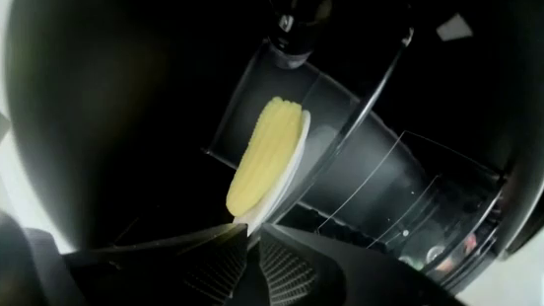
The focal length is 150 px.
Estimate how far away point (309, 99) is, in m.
0.283
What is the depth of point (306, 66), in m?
0.261
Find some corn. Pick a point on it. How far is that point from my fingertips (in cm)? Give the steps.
Where the fingertips would meet: pixel (246, 223), depth ≈ 10.7 cm
Corn: pixel (273, 140), depth ≈ 13.5 cm
Forward = object depth − fingertip depth = 13.5 − 10.7 = 2.8 cm
Right of the fingertips ≈ 2.3 cm
Down from the fingertips ≈ -6.4 cm
Straight-line distance = √(forward² + right² + down²) = √(2.8² + 2.3² + (-6.4)²) = 7.4 cm
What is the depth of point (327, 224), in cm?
35.2
